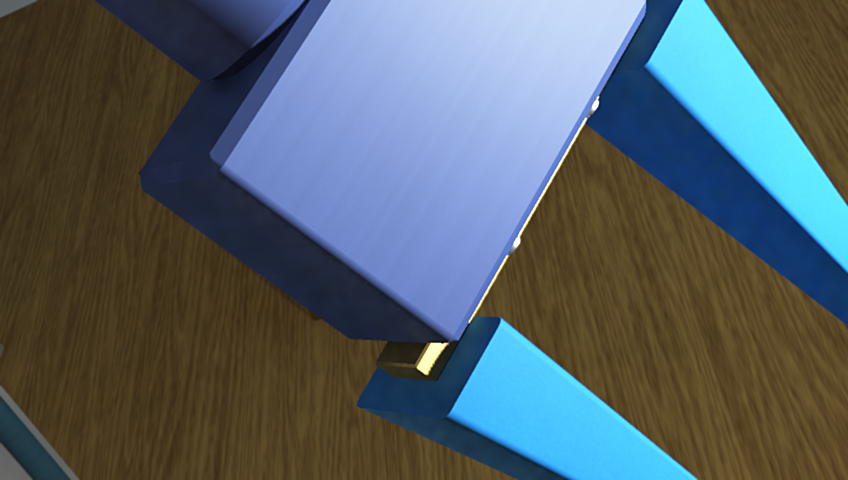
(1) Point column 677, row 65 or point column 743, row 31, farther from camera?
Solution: Point column 743, row 31
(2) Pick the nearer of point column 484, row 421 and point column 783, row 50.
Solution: Point column 484, row 421
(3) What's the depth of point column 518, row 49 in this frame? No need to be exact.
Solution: Approximately 30cm
